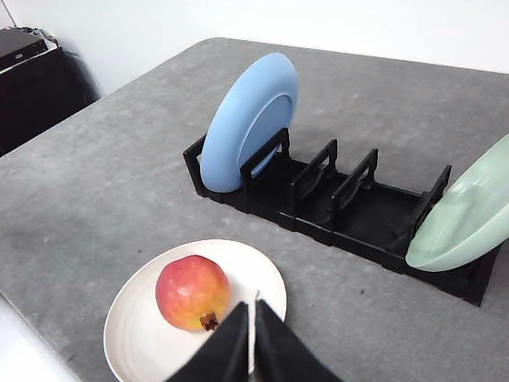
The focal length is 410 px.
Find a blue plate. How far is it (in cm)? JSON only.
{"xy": [257, 107], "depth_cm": 48.0}
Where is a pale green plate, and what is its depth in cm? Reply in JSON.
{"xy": [500, 180], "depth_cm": 43.3}
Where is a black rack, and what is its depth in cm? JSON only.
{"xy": [354, 213], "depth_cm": 52.9}
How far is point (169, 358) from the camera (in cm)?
43.2
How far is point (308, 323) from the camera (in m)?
0.437
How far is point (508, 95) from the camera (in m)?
0.659
